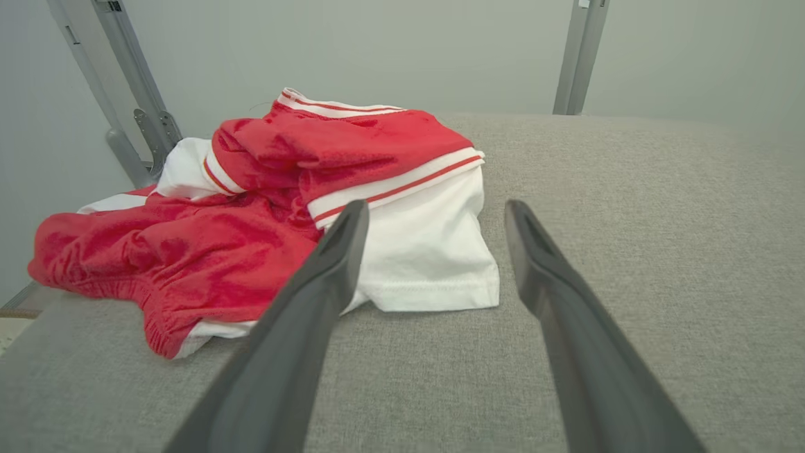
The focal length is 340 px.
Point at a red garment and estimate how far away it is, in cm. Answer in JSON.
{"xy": [197, 257], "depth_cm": 21.6}
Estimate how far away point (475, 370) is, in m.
0.19
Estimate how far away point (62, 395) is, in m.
0.18
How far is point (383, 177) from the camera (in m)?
0.22
